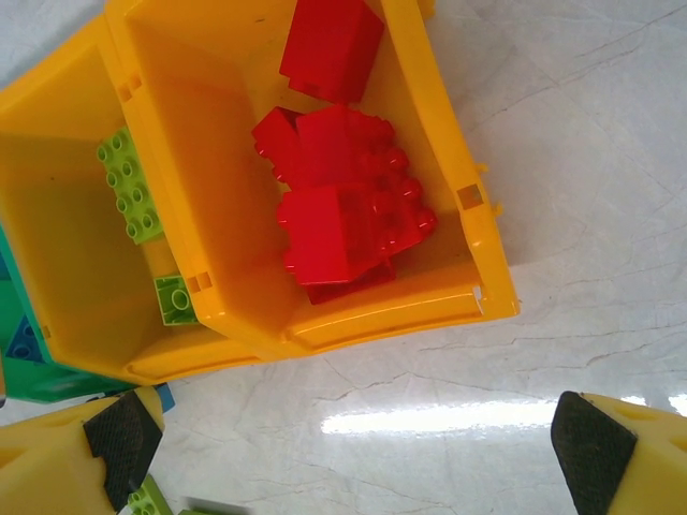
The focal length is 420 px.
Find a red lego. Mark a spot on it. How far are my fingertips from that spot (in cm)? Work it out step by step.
Where the fingertips would meet: at (345, 417), depth ≈ 9.3 cm
Red lego: at (335, 37), depth ≈ 18.4 cm
Ahead = object depth - fingertip depth = 18.4 - 9.3 = 9.1 cm
Right of the fingertips ≈ -0.3 cm
Down from the fingertips ≈ -13.3 cm
Distance = √(ahead² + right² + down²) = √(9.1² + (-0.3)² + (-13.3)²) = 16.1 cm
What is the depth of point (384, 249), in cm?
17.5
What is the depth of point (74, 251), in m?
0.26
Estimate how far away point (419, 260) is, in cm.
22.1
